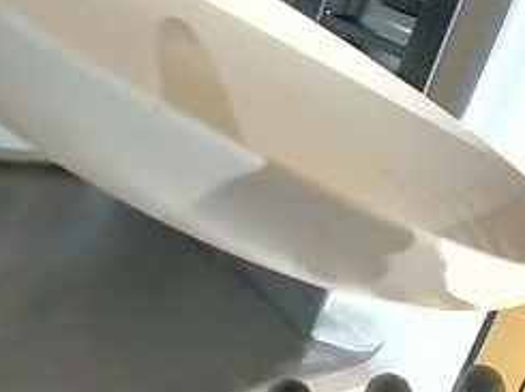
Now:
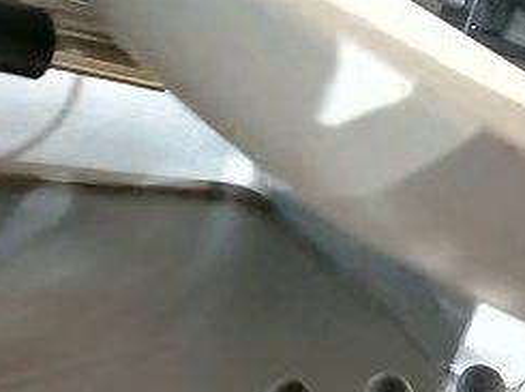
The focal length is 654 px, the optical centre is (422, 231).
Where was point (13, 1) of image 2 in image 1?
out of view
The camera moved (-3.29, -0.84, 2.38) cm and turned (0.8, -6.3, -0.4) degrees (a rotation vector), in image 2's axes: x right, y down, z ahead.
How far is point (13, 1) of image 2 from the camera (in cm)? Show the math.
Match in image 1: out of view, so can't triangulate
Estimated depth ≈ 11.9 cm
